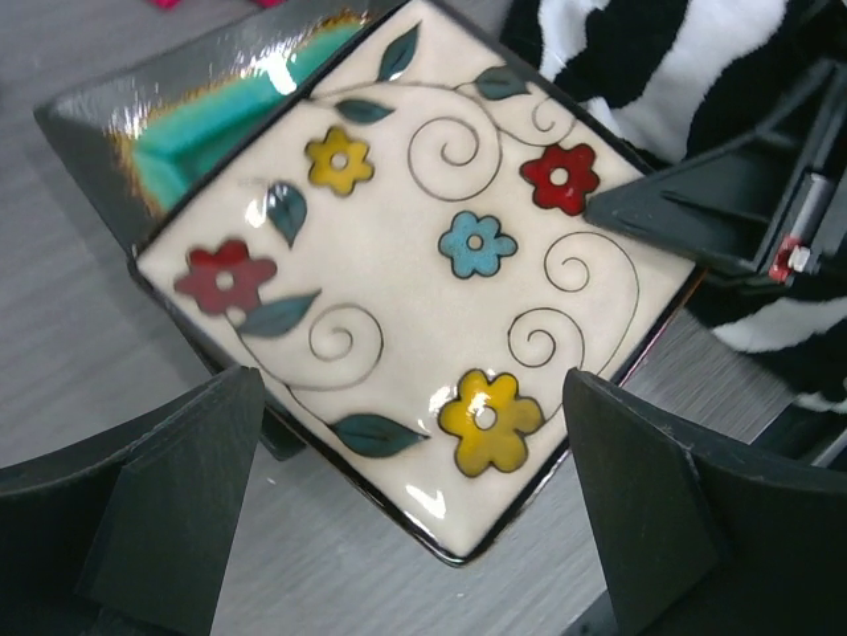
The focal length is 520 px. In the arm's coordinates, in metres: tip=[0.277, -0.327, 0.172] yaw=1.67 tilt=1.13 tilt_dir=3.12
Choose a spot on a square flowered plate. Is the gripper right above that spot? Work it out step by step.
Square flowered plate: pixel (392, 255)
Spot straight below the gripper: (366, 407)
Gap right in the picture: about 0.011 m
Gap up in the picture: about 0.072 m
Picture right, in the arm's axes = (cos(yaw), sin(yaw)) = (cos(1.67), sin(1.67)) = (-0.099, 0.995)
Picture up, in the arm's axes = (-sin(yaw), cos(yaw)) = (-0.995, -0.099)
Move = gap right * picture right + gap up * picture up = 0.011 * (-0.099, 0.995) + 0.072 * (-0.995, -0.099) = (-0.073, 0.004) m
New position = tip + move = (0.277, -0.327) + (-0.073, 0.004) = (0.204, -0.323) m
Length of the move = sqrt((-0.073)^2 + 0.004^2) = 0.073 m
Lined up (within 0.02 m)? 0.073 >= 0.02, so no
